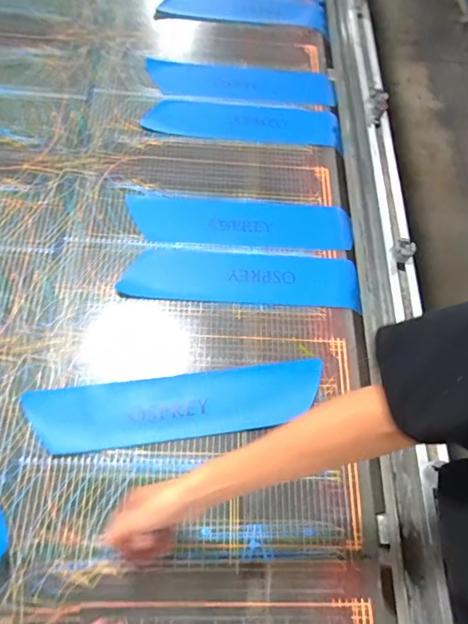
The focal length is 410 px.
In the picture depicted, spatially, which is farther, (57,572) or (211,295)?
(211,295)

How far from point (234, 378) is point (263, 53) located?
2.903ft

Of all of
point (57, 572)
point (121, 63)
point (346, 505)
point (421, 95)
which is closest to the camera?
point (57, 572)

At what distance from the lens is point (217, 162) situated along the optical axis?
89.7 cm

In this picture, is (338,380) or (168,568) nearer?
(168,568)

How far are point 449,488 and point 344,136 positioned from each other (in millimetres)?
841

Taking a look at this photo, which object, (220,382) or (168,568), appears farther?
(220,382)

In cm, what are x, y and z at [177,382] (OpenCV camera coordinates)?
(-9.6, 11.9, 70.0)

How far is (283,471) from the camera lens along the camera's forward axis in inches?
17.97

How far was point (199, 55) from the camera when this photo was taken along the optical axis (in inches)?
42.06

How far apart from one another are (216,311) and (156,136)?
0.438 metres

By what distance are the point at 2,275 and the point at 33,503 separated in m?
0.399

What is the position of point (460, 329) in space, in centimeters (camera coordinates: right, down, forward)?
(17.8, 1.4, 32.5)

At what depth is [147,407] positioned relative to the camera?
681 mm

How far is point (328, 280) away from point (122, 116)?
582 mm

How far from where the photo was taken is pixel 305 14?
1.160 meters

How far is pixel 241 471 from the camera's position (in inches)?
18.52

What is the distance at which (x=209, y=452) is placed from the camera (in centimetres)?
66.1

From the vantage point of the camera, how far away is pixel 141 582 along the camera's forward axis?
1.898 ft

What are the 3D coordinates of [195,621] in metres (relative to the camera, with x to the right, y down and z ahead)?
(-0.053, 0.424, 0.567)

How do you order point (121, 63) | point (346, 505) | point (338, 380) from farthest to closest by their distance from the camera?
point (121, 63) > point (338, 380) > point (346, 505)

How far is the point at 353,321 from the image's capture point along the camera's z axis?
0.785 m

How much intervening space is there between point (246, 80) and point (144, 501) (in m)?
0.957
